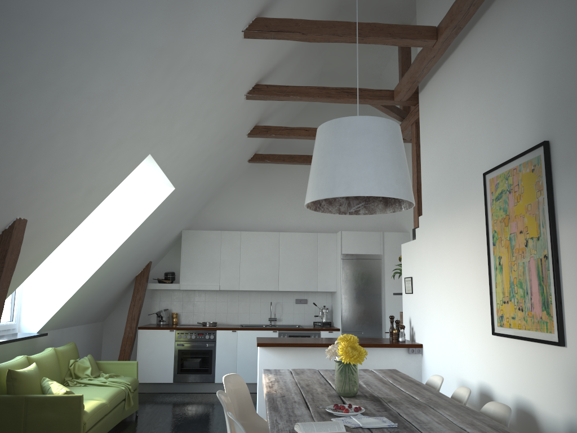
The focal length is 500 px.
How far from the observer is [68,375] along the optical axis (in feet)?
17.3

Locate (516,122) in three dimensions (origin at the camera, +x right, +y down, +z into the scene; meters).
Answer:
(1.53, -0.63, 3.34)

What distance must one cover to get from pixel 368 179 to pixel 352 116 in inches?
16.4

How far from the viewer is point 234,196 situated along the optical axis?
27.2 ft

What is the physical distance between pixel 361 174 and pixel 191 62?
1.67m

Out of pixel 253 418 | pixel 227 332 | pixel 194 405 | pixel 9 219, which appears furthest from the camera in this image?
pixel 227 332

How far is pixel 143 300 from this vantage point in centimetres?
748

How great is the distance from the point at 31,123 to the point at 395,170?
6.66 feet

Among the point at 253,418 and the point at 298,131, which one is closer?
the point at 253,418

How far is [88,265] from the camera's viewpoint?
555 centimetres

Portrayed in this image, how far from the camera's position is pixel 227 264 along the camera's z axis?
765cm

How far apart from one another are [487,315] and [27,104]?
329 centimetres

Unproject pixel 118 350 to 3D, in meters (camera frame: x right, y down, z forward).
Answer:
(-2.66, 2.09, 7.79)

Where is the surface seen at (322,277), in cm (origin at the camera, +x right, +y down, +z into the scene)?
(52, 94, 772)

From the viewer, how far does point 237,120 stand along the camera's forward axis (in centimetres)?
584

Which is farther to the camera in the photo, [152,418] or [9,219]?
[152,418]

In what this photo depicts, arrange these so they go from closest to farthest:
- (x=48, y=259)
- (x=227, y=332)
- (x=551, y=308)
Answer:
(x=551, y=308) → (x=48, y=259) → (x=227, y=332)

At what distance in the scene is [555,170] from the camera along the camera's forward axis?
289 centimetres

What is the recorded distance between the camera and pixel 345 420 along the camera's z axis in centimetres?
241

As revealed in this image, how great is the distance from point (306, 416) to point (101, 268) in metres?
3.85

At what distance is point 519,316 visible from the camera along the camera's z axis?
320 cm

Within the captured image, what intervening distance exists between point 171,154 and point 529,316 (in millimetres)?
3354

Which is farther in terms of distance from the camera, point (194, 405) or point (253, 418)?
point (194, 405)
